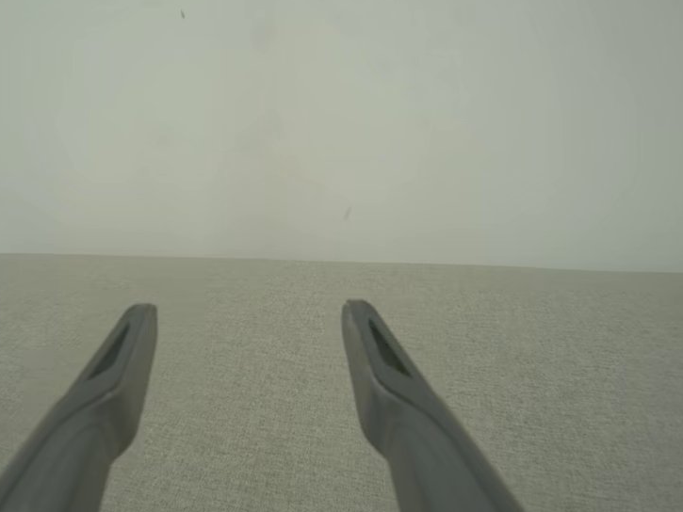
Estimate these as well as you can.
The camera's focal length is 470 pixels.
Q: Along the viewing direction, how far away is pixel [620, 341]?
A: I'd say 321 millimeters.
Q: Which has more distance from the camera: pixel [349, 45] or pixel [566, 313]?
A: Pixel [349, 45], it's more distant.
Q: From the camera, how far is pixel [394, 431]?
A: It's roughly 80 millimeters from the lens.
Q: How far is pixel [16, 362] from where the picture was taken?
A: 293 millimeters, roughly.
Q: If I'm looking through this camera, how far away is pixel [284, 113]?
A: Depth: 571 millimeters.
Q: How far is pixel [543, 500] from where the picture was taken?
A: The camera is 207 millimeters from pixel [543, 500].
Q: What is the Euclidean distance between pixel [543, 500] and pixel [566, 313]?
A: Around 175 millimeters.
